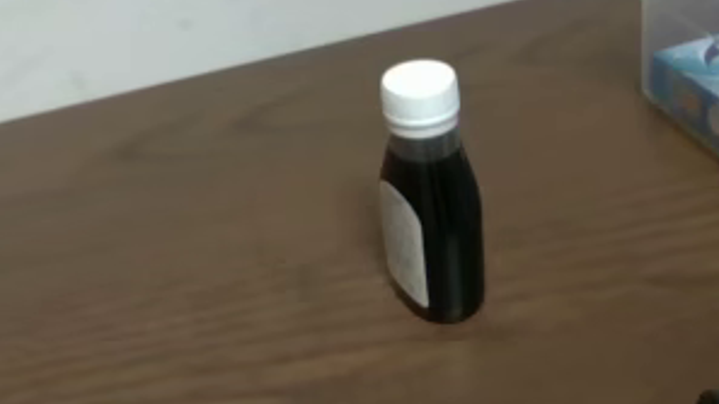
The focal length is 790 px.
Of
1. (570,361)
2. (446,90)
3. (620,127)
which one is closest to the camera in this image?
(446,90)

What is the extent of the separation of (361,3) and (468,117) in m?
0.165

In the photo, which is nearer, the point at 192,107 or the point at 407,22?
the point at 192,107

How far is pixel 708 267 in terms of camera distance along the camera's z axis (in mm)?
364

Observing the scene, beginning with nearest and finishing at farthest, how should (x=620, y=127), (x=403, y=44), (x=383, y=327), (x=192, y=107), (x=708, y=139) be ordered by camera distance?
1. (x=383, y=327)
2. (x=708, y=139)
3. (x=620, y=127)
4. (x=192, y=107)
5. (x=403, y=44)

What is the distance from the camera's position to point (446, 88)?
0.988 feet

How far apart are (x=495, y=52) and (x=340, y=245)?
0.771ft

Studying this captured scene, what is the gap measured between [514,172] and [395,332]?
0.136 meters

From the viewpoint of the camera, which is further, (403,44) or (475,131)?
(403,44)

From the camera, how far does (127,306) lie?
1.273 ft

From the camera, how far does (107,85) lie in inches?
23.34

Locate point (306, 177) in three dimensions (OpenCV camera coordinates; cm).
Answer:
(-3.3, -1.5, 46.7)

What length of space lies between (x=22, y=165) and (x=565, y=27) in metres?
0.404

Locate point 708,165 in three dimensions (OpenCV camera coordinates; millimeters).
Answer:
(181, -20, 428)

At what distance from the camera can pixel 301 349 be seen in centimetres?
35.0

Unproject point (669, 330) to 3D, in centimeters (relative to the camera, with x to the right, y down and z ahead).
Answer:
(12.6, 5.2, 33.6)

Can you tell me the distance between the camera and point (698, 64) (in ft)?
1.398

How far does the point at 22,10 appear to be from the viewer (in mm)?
545

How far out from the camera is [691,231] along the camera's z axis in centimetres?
38.6

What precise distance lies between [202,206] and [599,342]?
229 millimetres

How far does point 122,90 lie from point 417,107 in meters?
0.367

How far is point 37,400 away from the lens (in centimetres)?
34.1

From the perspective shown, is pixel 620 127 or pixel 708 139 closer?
pixel 708 139
